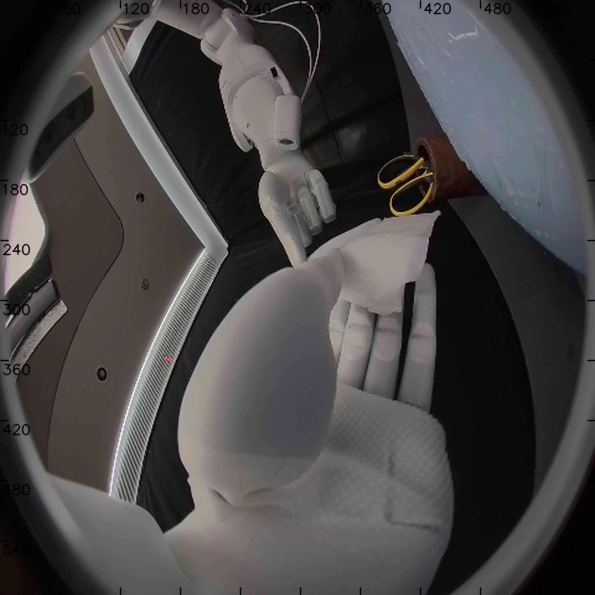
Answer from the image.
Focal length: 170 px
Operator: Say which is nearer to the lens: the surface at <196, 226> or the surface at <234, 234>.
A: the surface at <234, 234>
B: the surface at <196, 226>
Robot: B
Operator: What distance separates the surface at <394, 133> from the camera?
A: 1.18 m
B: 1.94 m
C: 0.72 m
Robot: C
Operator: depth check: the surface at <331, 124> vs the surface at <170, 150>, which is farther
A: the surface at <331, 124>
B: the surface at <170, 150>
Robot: B
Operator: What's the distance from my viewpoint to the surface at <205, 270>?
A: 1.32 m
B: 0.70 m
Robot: A
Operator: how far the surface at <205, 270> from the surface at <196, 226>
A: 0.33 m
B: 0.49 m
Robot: A
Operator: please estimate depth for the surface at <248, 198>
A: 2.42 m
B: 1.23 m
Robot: B
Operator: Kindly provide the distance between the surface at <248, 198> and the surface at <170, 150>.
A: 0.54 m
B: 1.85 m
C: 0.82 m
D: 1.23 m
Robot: C
